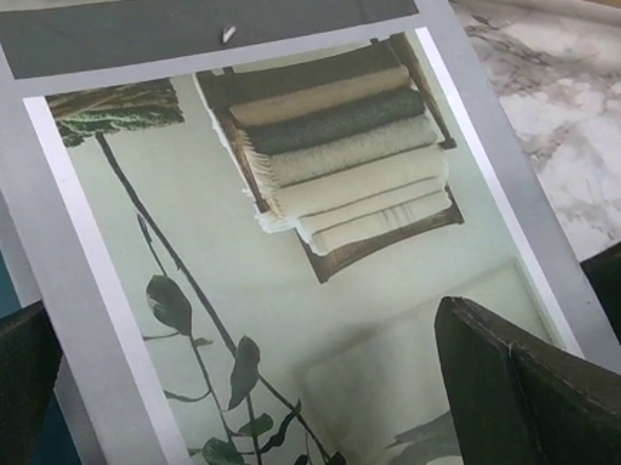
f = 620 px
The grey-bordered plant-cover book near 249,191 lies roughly 3.0 cm from the fingertips.
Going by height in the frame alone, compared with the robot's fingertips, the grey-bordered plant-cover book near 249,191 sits higher.
